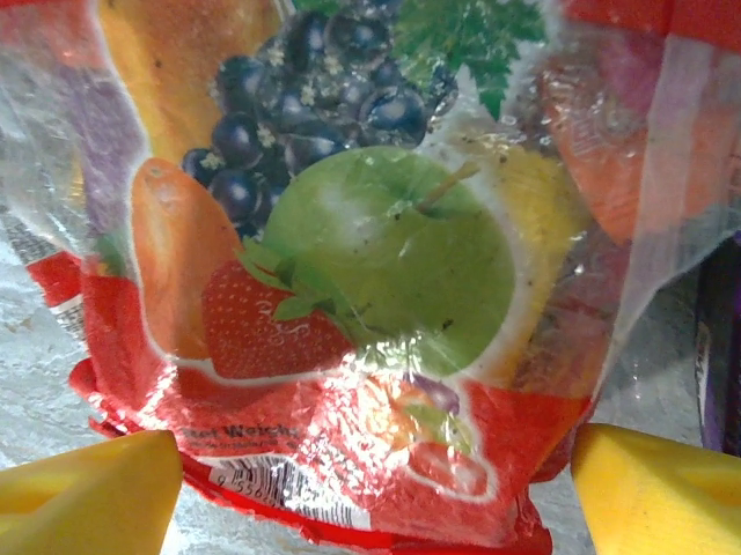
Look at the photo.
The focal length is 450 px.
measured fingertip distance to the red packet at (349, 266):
1.9in
